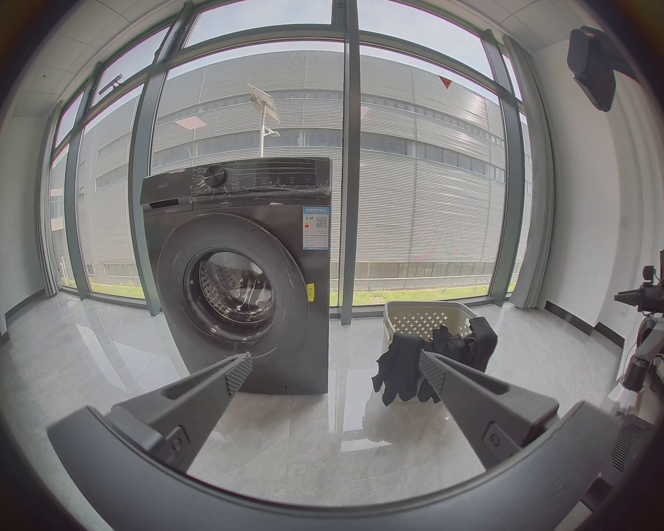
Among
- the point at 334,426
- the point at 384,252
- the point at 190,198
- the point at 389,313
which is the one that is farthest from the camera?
the point at 384,252

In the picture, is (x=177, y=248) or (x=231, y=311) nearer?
(x=177, y=248)

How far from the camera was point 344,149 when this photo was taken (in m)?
0.910

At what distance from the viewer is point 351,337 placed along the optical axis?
101.4 centimetres

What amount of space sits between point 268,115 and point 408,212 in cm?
109.1

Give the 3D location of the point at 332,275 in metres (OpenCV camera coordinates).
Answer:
(0.008, 0.069, 1.179)

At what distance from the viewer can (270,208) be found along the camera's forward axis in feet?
1.371

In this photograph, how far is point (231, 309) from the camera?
0.573 metres

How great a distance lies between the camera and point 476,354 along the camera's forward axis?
42.5 cm

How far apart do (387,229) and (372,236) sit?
0.368 feet

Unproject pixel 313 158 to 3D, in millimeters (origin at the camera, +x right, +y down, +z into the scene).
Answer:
(-43, -261, 400)

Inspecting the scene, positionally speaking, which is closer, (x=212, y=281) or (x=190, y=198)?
(x=190, y=198)

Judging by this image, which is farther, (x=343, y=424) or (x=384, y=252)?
(x=384, y=252)

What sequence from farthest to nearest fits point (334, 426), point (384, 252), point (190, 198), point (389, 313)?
point (384, 252), point (389, 313), point (334, 426), point (190, 198)

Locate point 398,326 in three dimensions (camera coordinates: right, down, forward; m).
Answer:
(0.297, 0.271, 0.742)

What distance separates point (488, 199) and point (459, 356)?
140.9 cm

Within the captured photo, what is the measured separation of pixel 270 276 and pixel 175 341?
50.3 centimetres

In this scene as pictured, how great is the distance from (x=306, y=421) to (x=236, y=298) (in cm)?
51.3

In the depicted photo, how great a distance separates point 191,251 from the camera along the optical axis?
0.411 m

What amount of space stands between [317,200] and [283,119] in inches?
35.34

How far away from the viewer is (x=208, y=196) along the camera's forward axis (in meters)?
0.388

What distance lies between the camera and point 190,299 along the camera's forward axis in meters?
0.468

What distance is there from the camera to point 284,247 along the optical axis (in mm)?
410
